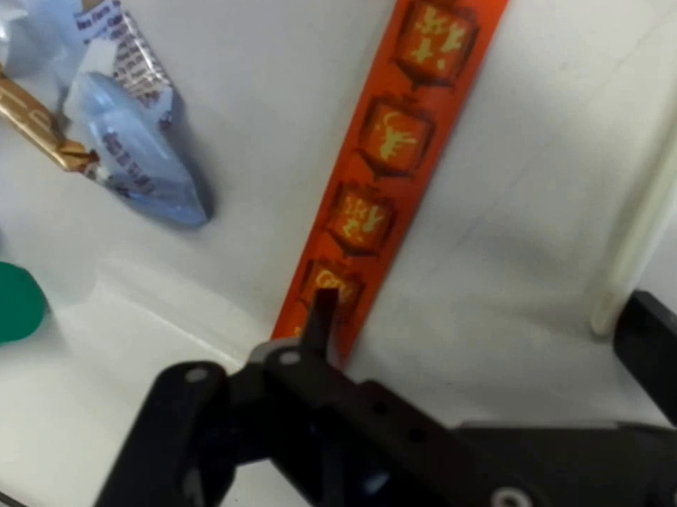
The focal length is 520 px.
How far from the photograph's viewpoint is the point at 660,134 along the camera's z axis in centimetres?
13.4

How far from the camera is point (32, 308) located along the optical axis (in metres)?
0.20

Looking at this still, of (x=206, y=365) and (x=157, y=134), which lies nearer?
(x=206, y=365)

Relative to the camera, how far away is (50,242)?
19.5 cm

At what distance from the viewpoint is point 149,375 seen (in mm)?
208

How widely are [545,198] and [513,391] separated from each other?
0.07m

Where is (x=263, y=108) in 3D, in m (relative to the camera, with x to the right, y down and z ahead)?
(-0.022, -0.044, 0.159)

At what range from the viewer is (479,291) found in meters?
0.16

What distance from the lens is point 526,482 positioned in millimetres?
71

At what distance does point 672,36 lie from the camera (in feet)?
0.41

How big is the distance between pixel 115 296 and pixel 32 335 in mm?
45

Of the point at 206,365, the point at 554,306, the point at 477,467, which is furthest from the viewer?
the point at 554,306

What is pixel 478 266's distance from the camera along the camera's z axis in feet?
0.53

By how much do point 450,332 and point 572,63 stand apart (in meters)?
0.09

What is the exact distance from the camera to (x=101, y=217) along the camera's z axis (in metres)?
0.19

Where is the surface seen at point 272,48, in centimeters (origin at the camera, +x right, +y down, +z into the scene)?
(-1.9, -5.9, 15.2)

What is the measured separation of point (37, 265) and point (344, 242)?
0.392ft

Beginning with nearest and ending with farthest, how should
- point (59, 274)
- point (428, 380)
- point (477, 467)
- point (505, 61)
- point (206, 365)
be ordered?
point (477, 467) → point (206, 365) → point (505, 61) → point (428, 380) → point (59, 274)

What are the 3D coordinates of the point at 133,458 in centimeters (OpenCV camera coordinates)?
(-3.3, 3.4, 8.8)

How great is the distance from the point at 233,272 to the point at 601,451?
12.9cm

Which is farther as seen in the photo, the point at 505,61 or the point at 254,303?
the point at 254,303

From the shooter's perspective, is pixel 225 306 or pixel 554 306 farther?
pixel 225 306

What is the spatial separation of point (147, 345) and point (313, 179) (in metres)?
0.10
